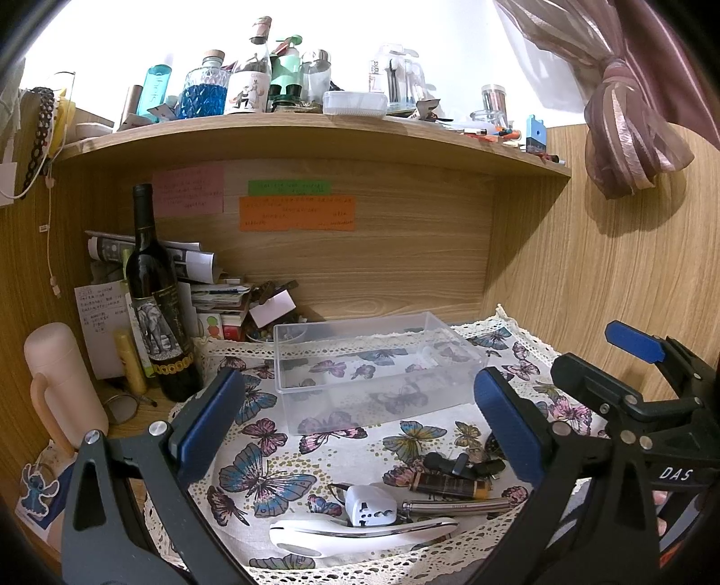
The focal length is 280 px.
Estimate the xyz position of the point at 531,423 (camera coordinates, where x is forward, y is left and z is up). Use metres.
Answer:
(0.066, -0.052, -0.040)

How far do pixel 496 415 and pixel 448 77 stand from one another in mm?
649

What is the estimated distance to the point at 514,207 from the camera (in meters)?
0.48

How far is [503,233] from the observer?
526 mm

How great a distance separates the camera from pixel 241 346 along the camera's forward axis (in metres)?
0.39

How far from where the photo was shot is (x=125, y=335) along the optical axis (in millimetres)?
277

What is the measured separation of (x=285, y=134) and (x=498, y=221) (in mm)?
473

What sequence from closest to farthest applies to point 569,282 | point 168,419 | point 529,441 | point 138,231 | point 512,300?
point 529,441
point 138,231
point 168,419
point 569,282
point 512,300

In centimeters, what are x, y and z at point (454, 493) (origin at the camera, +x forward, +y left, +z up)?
(19.7, -8.8, -18.9)

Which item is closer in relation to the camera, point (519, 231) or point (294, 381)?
point (294, 381)

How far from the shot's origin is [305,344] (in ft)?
1.40

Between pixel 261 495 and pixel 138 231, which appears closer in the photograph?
pixel 261 495

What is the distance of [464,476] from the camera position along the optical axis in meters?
0.21

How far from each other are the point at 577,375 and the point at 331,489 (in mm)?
229

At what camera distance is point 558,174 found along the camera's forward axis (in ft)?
1.10

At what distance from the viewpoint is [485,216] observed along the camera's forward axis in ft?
1.82

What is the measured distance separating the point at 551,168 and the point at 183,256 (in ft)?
1.80

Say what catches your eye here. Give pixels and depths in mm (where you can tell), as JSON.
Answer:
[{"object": "metal pen", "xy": [455, 507], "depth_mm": 181}, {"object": "butterfly cloth", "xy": [269, 455], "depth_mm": 245}, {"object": "pink flask", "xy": [59, 383]}, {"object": "shelf", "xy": [314, 131], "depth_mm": 255}, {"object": "dark wine bottle", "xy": [155, 306], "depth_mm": 262}, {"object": "brown lighter", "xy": [447, 485], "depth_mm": 206}]
